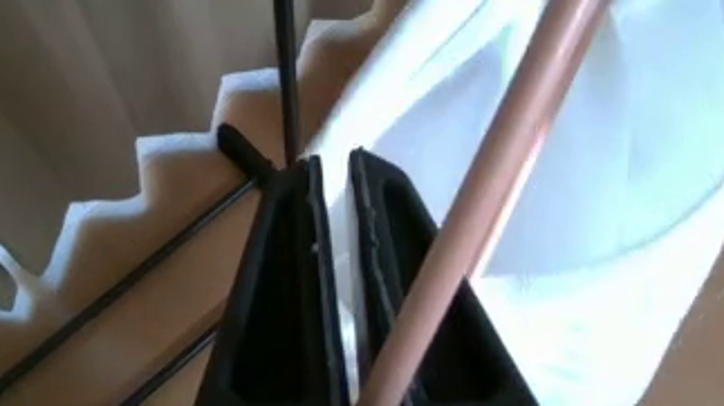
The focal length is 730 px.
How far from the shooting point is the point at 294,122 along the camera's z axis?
0.96 m

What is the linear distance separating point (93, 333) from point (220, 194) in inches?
12.35

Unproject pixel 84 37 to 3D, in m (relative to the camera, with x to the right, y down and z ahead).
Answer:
(-0.368, -0.219, 0.922)

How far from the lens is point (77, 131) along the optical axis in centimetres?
97.5

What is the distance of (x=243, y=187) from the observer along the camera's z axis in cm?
122.7

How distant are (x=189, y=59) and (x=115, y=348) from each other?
18.30 inches

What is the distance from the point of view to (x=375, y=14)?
138.7 centimetres

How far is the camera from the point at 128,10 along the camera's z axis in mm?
923

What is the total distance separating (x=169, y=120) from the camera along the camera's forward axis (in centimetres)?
117.5

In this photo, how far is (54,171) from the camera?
1065 mm

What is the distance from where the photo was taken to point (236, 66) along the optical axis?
1.26 meters

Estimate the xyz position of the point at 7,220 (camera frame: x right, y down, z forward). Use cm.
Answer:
(-50.0, 2.5, 96.8)

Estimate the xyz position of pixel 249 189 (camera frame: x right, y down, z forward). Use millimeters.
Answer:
(-196, -23, 1233)

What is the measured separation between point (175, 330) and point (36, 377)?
0.749 feet

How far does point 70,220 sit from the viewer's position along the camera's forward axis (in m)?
1.18
